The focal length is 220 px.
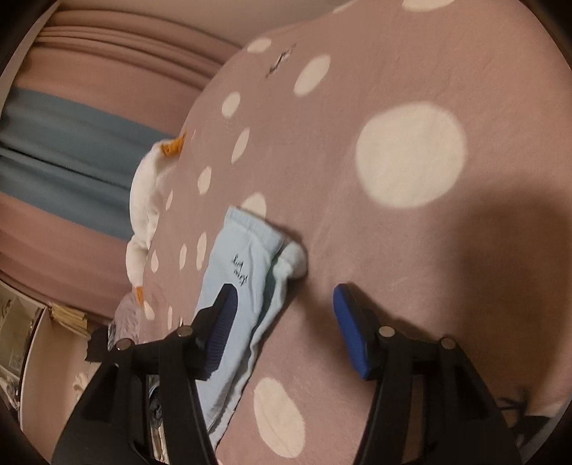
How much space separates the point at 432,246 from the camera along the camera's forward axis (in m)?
0.096

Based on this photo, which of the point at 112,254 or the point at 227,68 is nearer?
the point at 227,68

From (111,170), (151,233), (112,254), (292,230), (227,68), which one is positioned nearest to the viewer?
(292,230)

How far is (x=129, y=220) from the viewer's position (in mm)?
1137

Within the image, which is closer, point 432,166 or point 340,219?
point 432,166

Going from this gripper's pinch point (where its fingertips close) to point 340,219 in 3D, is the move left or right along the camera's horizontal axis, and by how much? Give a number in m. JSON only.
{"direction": "right", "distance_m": 0.036}

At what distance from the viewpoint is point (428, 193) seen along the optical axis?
10.3 centimetres

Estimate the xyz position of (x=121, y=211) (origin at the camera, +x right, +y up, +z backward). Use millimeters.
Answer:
(-1047, 133, -1081)

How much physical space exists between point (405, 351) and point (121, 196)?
146.9 centimetres

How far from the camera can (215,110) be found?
0.466m

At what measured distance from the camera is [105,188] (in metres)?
0.966

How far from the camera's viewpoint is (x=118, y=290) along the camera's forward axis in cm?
126.6

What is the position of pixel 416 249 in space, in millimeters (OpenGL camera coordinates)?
(69, -9, -103)

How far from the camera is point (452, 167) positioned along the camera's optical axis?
9.3 cm

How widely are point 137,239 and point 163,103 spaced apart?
2.616 feet

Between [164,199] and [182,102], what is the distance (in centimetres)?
74.8

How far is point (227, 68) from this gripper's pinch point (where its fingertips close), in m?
0.674

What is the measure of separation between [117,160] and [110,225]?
1.406 ft

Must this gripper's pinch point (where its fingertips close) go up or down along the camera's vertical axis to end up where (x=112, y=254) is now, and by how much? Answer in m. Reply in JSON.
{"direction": "down", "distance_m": 0.115}

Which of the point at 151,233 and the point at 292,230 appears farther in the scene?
the point at 151,233

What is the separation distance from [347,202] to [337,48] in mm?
217

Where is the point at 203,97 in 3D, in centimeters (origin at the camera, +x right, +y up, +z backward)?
(-27.9, 45.3, -59.1)

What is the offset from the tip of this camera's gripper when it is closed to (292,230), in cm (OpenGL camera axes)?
(0.3, 3.8, -5.0)

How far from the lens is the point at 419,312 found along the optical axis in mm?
92

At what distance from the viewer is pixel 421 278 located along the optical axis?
9.7cm

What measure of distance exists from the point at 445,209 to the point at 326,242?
0.083m

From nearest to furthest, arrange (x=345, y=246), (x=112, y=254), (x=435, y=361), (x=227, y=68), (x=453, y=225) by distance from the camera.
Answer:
(x=435, y=361) < (x=453, y=225) < (x=345, y=246) < (x=227, y=68) < (x=112, y=254)
